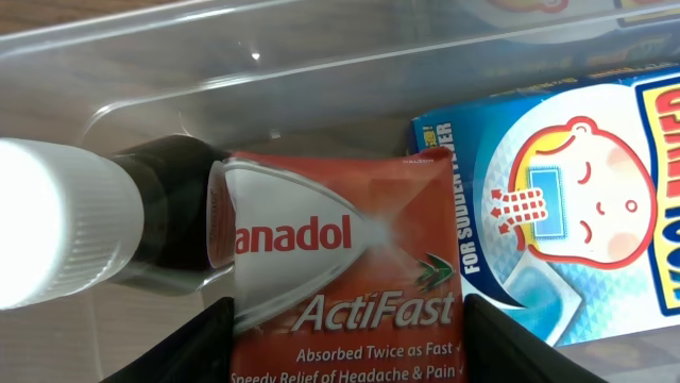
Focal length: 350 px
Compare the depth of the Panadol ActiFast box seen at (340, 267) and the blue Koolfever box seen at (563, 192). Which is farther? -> the blue Koolfever box
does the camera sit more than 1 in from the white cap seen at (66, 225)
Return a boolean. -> true
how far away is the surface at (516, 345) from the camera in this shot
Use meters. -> about 0.066 m
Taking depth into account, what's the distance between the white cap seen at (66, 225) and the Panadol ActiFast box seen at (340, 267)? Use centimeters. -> about 5.5 cm
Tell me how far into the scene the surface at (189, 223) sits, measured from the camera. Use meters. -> about 0.102 m
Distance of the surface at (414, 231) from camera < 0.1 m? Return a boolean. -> true
